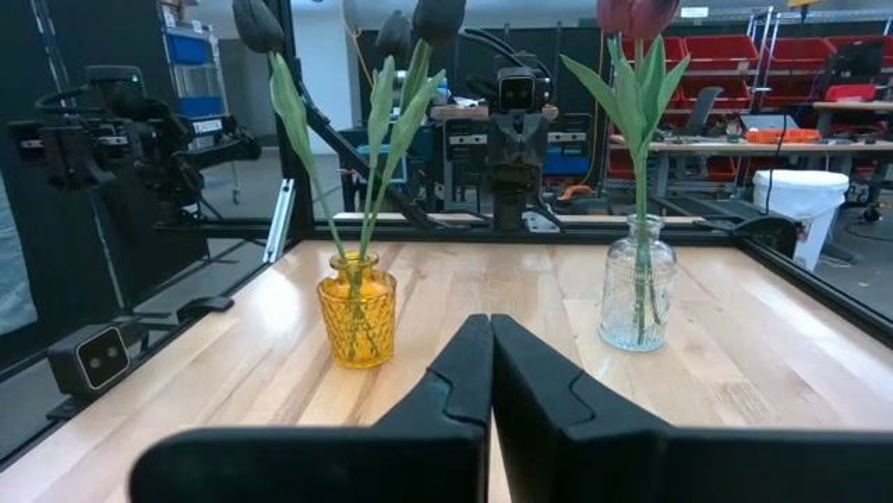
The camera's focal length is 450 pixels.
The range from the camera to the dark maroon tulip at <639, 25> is 36.2 centimeters.
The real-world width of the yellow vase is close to 6.4 centimeters.
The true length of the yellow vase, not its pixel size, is 10.5 centimeters.
